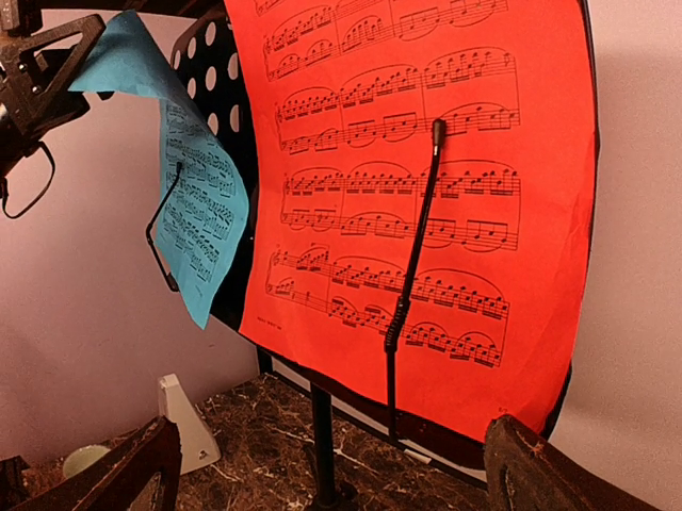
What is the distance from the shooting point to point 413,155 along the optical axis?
155 mm

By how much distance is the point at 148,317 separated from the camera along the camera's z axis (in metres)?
0.766

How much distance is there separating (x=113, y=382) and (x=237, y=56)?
30.41 inches

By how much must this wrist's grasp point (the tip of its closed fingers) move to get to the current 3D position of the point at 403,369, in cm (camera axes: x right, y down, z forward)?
(3.3, 0.0, 6.8)

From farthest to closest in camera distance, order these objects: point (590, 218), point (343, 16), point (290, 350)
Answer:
point (290, 350) > point (343, 16) > point (590, 218)

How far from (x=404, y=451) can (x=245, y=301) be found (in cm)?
58.6

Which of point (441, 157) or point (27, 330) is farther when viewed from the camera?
point (27, 330)

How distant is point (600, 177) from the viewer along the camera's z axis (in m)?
0.368

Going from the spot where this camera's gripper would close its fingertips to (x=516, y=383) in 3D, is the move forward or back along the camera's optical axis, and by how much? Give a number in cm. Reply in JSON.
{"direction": "forward", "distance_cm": 2.9}

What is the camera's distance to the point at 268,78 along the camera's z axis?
8.33 inches

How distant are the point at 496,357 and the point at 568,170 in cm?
7.5

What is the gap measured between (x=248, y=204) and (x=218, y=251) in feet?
0.169

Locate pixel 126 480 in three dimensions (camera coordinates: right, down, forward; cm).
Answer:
(-4.7, 5.2, 6.4)

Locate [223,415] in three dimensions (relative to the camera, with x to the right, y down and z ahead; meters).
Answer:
(-0.255, 0.376, 0.784)

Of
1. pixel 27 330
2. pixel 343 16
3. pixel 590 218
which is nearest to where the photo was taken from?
pixel 590 218

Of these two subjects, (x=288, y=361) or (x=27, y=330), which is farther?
(x=27, y=330)

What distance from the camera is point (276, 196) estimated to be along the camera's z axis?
23.7 centimetres

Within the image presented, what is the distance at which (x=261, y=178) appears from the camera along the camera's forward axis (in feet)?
0.813

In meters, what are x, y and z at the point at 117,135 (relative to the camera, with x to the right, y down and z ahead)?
(-0.446, -0.253, 0.647)

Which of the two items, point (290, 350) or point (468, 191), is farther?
point (290, 350)

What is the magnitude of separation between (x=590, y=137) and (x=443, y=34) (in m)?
0.073

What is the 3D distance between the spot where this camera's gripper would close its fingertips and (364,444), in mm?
694

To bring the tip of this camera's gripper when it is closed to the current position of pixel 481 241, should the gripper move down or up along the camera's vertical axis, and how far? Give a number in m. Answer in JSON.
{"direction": "up", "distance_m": 0.058}

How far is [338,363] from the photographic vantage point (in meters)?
0.190

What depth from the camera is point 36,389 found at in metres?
0.570

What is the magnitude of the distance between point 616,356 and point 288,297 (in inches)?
18.17

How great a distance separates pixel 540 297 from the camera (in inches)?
4.53
